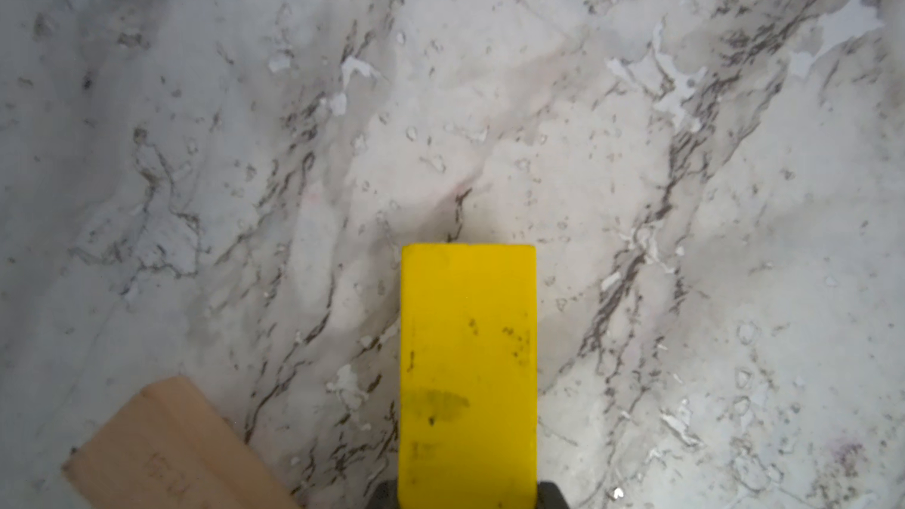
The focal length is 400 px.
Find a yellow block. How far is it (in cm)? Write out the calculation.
Location: (467, 460)
Edges: (400, 433), (535, 434)
Size in the image = √((535 - 400)² + (434 - 433)²) = 135 px
Actual size ≈ 2.7 cm
Depth = focal length × actual size / size in the image = 400 × 2.7 / 135 = 8.0 cm
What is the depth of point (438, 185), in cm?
10.7
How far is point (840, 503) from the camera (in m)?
0.11
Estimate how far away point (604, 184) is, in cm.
11.0
